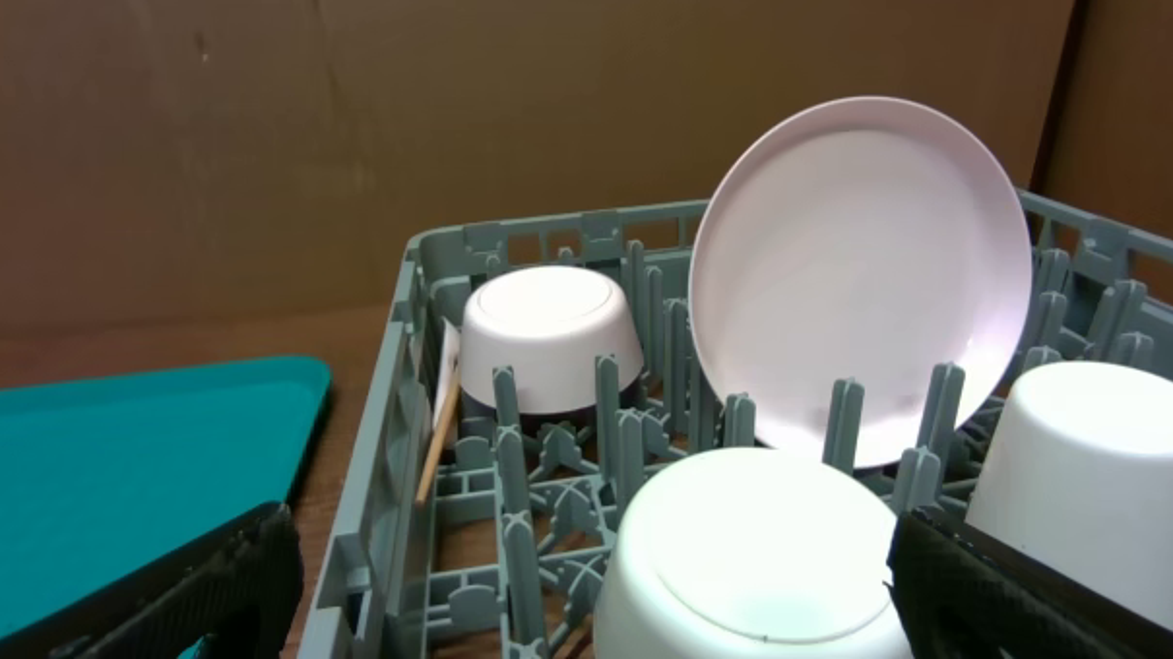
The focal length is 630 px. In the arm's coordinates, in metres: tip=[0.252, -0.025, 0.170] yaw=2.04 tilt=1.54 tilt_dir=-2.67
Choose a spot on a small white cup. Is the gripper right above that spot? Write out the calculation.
Small white cup: pixel (1098, 487)
Where the gripper would land: below the image
Error right in the image ≈ 0.158 m
Error up in the image ≈ 0.087 m
Image right, in the arm's axes = (cos(yaw), sin(yaw)) = (cos(2.04), sin(2.04)) = (-0.452, 0.892)
Image up, in the arm's axes = (-sin(yaw), cos(yaw)) = (-0.892, -0.452)
Move = error right * image right + error up * image up = 0.158 * (-0.452, 0.892) + 0.087 * (-0.892, -0.452) = (-0.149, 0.102) m
Target = tip + move = (0.252, -0.025) + (-0.149, 0.102) = (0.103, 0.077) m
Distance to move = sqrt((-0.149)^2 + 0.102^2) = 0.181 m
Lined up (within 0.02 m)? 0.181 >= 0.02, so no
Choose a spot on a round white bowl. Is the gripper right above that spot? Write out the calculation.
Round white bowl: pixel (547, 316)
Where the gripper would land: below the image
Error right in the image ≈ -0.034 m
Error up in the image ≈ 0.243 m
Image right, in the arm's axes = (cos(yaw), sin(yaw)) = (cos(2.04), sin(2.04)) = (-0.452, 0.892)
Image up, in the arm's axes = (-sin(yaw), cos(yaw)) = (-0.892, -0.452)
Move = error right * image right + error up * image up = -0.034 * (-0.452, 0.892) + 0.243 * (-0.892, -0.452) = (-0.201, -0.140) m
Target = tip + move = (0.252, -0.025) + (-0.201, -0.140) = (0.051, -0.165) m
Distance to move = sqrt((-0.201)^2 + (-0.140)^2) = 0.245 m
Lined up (within 0.02 m)? 0.245 >= 0.02, so no
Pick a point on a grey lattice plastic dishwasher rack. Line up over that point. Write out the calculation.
Grey lattice plastic dishwasher rack: pixel (396, 607)
Where the gripper would land: below the image
Error right in the image ≈ -0.080 m
Error up in the image ≈ 0.087 m
Image right, in the arm's axes = (cos(yaw), sin(yaw)) = (cos(2.04), sin(2.04)) = (-0.452, 0.892)
Image up, in the arm's axes = (-sin(yaw), cos(yaw)) = (-0.892, -0.452)
Move = error right * image right + error up * image up = -0.080 * (-0.452, 0.892) + 0.087 * (-0.892, -0.452) = (-0.041, -0.111) m
Target = tip + move = (0.252, -0.025) + (-0.041, -0.111) = (0.211, -0.136) m
Distance to move = sqrt((-0.041)^2 + (-0.111)^2) = 0.118 m
Lined up before the move (within 0.02 m)? 0.118 >= 0.02, so no
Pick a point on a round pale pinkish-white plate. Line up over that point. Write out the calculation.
Round pale pinkish-white plate: pixel (861, 282)
Where the gripper would land: below the image
Error right in the image ≈ 0.133 m
Error up in the image ≈ 0.231 m
Image right, in the arm's axes = (cos(yaw), sin(yaw)) = (cos(2.04), sin(2.04)) = (-0.452, 0.892)
Image up, in the arm's axes = (-sin(yaw), cos(yaw)) = (-0.892, -0.452)
Move = error right * image right + error up * image up = 0.133 * (-0.452, 0.892) + 0.231 * (-0.892, -0.452) = (-0.266, 0.014) m
Target = tip + move = (0.252, -0.025) + (-0.266, 0.014) = (-0.014, -0.011) m
Distance to move = sqrt((-0.266)^2 + 0.014^2) = 0.266 m
Lined up before the move (within 0.02 m)? 0.266 >= 0.02, so no
